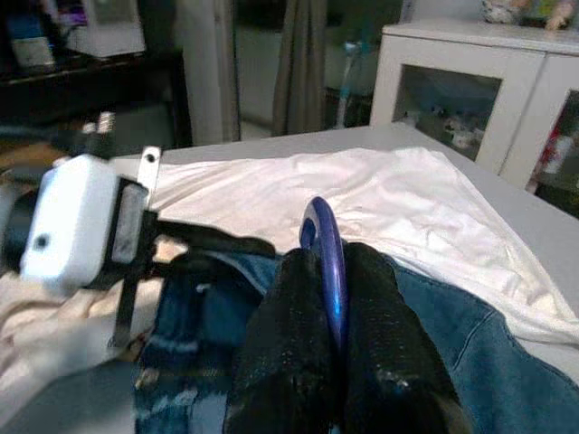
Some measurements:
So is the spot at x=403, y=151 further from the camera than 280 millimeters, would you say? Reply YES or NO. YES.
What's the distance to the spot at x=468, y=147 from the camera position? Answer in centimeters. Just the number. 99.8
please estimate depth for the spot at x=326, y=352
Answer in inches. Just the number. 2.4
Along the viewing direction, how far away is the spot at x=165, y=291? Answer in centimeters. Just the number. 24.5
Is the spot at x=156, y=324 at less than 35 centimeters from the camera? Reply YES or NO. YES.
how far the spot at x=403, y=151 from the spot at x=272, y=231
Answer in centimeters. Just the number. 32.6
